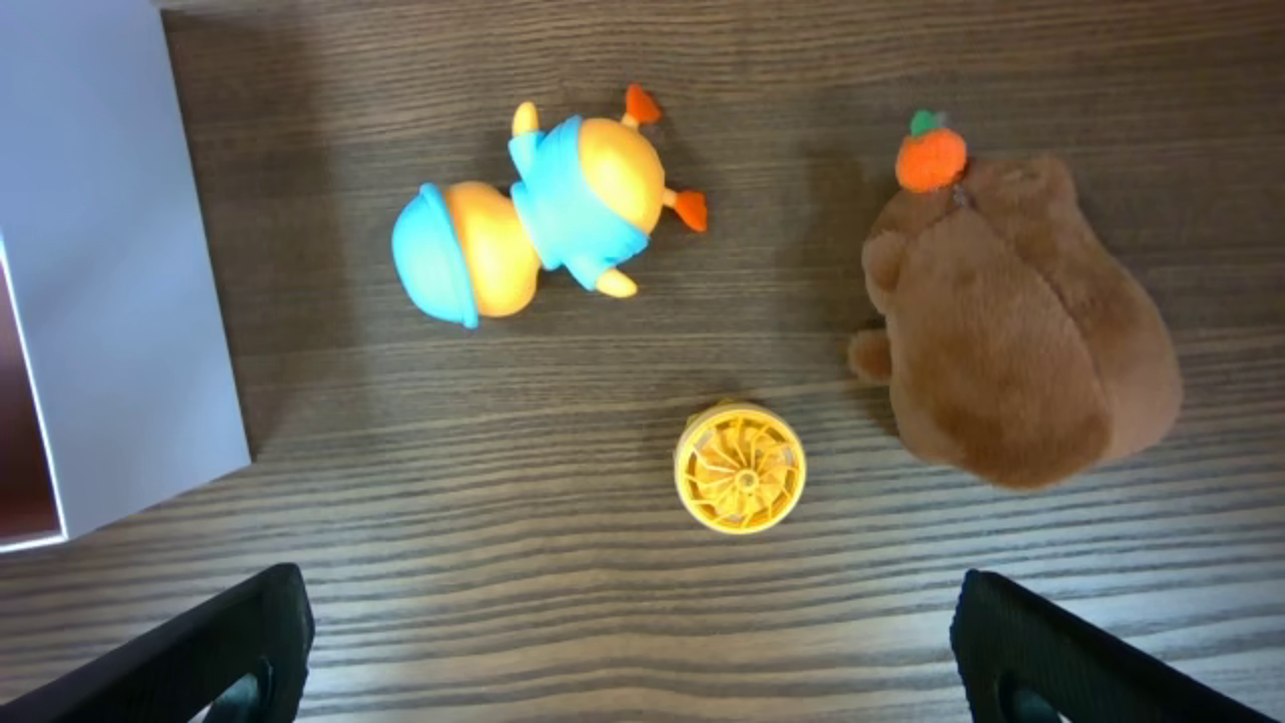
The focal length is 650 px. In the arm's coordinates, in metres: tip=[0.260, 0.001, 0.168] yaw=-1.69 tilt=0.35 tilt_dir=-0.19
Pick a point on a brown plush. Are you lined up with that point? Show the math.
Brown plush: at (1024, 360)
Going straight down, the gripper lands at: (626, 406)
Error right in the picture ≈ 0.115 m
Error up in the picture ≈ 0.028 m
Picture right, in the arm's axes = (cos(yaw), sin(yaw)) = (cos(-1.69), sin(-1.69)) = (-0.119, -0.993)
Picture up, in the arm's axes = (-sin(yaw), cos(yaw)) = (0.993, -0.119)
Move = error right * picture right + error up * picture up = 0.115 * (-0.119, -0.993) + 0.028 * (0.993, -0.119) = (0.014, -0.118) m
New position = tip + move = (0.260, 0.001) + (0.014, -0.118) = (0.274, -0.117) m
Distance to move = sqrt(0.014^2 + (-0.118)^2) = 0.119 m
Lined up (within 0.02 m)? 0.119 >= 0.02, so no
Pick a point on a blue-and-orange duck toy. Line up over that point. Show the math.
Blue-and-orange duck toy: at (474, 237)
Going straight down, the gripper lands at: (626, 406)
Error right in the picture ≈ -0.054 m
Error up in the picture ≈ 0.066 m
Picture right, in the arm's axes = (cos(yaw), sin(yaw)) = (cos(-1.69), sin(-1.69)) = (-0.119, -0.993)
Picture up, in the arm's axes = (-sin(yaw), cos(yaw)) = (0.993, -0.119)
Move = error right * picture right + error up * picture up = -0.054 * (-0.119, -0.993) + 0.066 * (0.993, -0.119) = (0.072, 0.046) m
New position = tip + move = (0.260, 0.001) + (0.072, 0.046) = (0.332, 0.047) m
Distance to move = sqrt(0.072^2 + 0.046^2) = 0.085 m
Already lined up (within 0.02 m)? 0.085 >= 0.02, so no
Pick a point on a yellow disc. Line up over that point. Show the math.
Yellow disc: at (737, 454)
Going straight down, the gripper lands at: (626, 406)
Error right in the picture ≈ 0.042 m
Error up in the picture ≈ -0.014 m
Picture right, in the arm's axes = (cos(yaw), sin(yaw)) = (cos(-1.69), sin(-1.69)) = (-0.119, -0.993)
Picture up, in the arm's axes = (-sin(yaw), cos(yaw)) = (0.993, -0.119)
Move = error right * picture right + error up * picture up = 0.042 * (-0.119, -0.993) + (-0.014) * (0.993, -0.119) = (-0.019, -0.040) m
New position = tip + move = (0.260, 0.001) + (-0.019, -0.040) = (0.241, -0.039) m
Distance to move = sqrt((-0.019)^2 + (-0.040)^2) = 0.044 m
Already lined up (within 0.02 m)? 0.044 >= 0.02, so no
